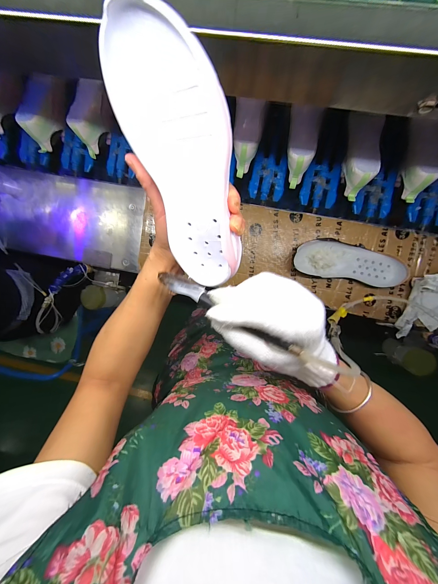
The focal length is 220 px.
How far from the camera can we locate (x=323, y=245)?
557 mm

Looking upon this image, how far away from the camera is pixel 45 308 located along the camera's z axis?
543 millimetres

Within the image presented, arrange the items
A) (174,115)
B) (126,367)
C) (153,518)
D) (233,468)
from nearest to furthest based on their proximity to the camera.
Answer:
(153,518) → (233,468) → (174,115) → (126,367)

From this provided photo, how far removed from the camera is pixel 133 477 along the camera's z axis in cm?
16.4

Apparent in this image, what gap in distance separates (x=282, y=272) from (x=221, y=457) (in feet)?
1.629

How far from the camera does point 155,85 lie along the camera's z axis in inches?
6.84

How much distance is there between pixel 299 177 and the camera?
1.856 ft

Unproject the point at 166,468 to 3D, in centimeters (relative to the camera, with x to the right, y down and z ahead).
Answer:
(-4.0, 13.4, 17.0)

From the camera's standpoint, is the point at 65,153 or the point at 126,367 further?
the point at 65,153

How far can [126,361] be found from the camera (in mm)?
314

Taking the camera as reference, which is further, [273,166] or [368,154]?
[273,166]

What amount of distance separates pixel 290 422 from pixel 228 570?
0.354 ft

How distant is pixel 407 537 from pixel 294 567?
84mm

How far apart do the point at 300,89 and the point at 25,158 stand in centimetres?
76.6

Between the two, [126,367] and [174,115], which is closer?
[174,115]

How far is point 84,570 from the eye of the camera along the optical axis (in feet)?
0.383

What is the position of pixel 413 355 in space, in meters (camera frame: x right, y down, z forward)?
(0.540, 0.176, 0.625)

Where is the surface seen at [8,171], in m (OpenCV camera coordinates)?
(-0.572, -0.327, 0.611)

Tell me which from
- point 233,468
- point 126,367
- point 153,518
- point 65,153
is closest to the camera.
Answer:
point 153,518

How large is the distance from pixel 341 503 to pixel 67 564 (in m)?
0.171

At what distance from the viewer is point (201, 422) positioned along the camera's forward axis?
20.2cm

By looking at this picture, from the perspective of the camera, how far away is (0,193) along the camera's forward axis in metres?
0.629

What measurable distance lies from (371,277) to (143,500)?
617 millimetres
